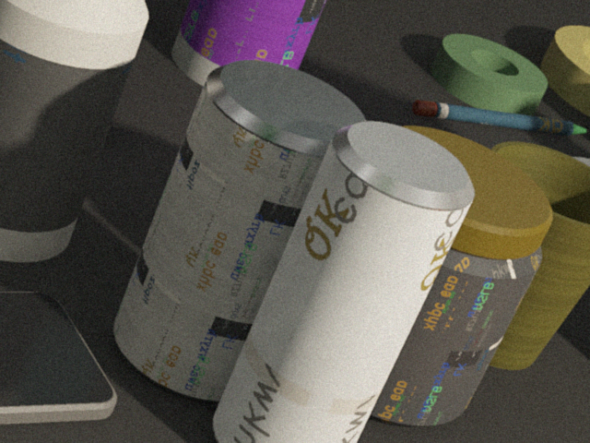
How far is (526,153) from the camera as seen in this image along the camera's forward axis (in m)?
0.774

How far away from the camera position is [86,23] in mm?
646

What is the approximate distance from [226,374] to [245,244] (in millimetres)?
59

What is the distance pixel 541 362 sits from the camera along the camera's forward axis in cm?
78.5

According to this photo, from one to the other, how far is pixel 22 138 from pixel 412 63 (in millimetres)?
431

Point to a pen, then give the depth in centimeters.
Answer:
(495, 118), 100.5 centimeters

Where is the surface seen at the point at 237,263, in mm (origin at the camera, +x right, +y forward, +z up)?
(-21, 623, -15)

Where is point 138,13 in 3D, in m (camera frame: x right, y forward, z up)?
(-0.062, 0.666, 0.082)

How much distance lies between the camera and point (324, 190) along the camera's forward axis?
579 millimetres

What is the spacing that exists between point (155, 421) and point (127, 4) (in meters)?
0.162

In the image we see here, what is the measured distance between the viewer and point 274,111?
61.2 cm

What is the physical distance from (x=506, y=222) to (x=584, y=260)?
3.55 inches

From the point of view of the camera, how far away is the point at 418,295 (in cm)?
59.0

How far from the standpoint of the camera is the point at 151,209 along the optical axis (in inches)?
30.51

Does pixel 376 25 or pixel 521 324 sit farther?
pixel 376 25

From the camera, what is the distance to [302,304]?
0.589 m

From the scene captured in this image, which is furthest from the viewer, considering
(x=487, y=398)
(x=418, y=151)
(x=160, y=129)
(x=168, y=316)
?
(x=160, y=129)

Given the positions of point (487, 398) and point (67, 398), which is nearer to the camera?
point (67, 398)
